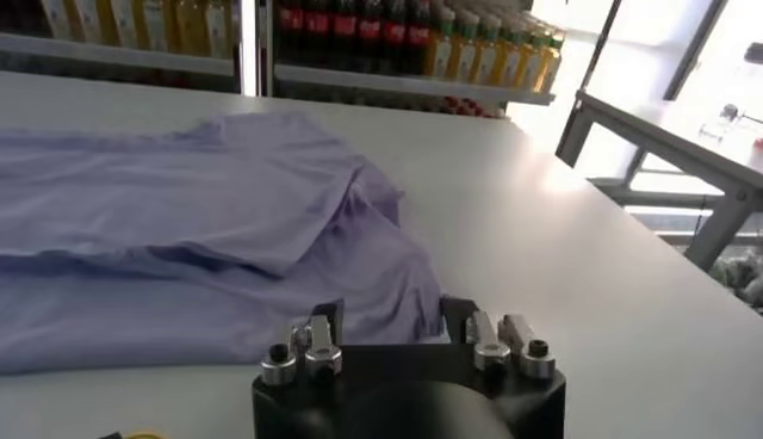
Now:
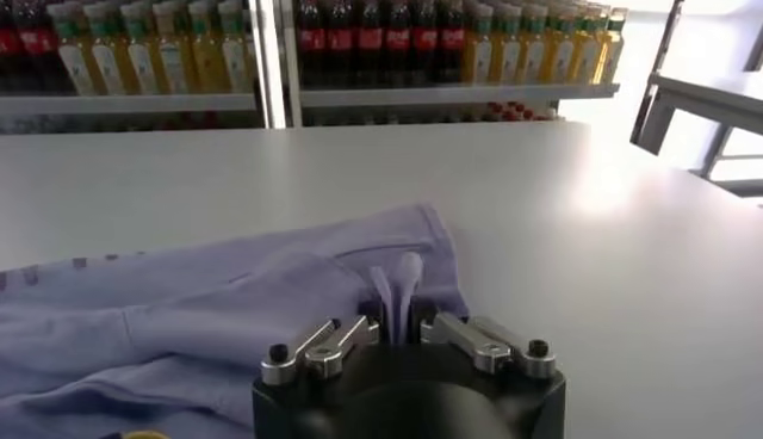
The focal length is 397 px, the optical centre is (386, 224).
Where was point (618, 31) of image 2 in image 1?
[557, 49]
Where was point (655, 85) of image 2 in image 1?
[580, 100]
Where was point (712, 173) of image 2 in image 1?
[631, 183]
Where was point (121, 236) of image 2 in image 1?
[150, 164]
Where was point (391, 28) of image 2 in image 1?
[364, 17]
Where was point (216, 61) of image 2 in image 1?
[197, 25]
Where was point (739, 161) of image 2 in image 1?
[653, 175]
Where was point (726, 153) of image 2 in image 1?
[644, 167]
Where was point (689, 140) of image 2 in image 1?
[616, 151]
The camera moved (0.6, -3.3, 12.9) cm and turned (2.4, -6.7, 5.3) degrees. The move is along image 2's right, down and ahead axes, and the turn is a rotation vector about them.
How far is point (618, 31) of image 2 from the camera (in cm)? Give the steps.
In image 1: (557, 49)
Lens distortion: small
Corrected for the turn = (557, 49) rotated by (-2.4, 6.7, -5.3) degrees = (594, 42)
Disparity in x = 594 - 618 = -24 px
Pixels from centre = 594 - 386 = 208 px
Depth = (focal length × move right - pixels from centre × move ahead) / disparity = (397 × 0.6 - 208 × 12.9) / (-24) = (238.2 - 2683.2) / (-24) = -2445 / (-24) = 101.9 cm
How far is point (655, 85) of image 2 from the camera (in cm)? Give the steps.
In image 1: (580, 100)
Lens distortion: small
Corrected for the turn = (580, 100) rotated by (-2.4, 6.7, -5.3) degrees = (625, 90)
Disparity in x = 625 - 655 = -30 px
Pixels from centre = 625 - 386 = 239 px
Depth = (focal length × move right - pixels from centre × move ahead) / disparity = (397 × 0.6 - 239 × 12.9) / (-30) = (238.2 - 3083.1) / (-30) = -2844.9 / (-30) = 94.8 cm
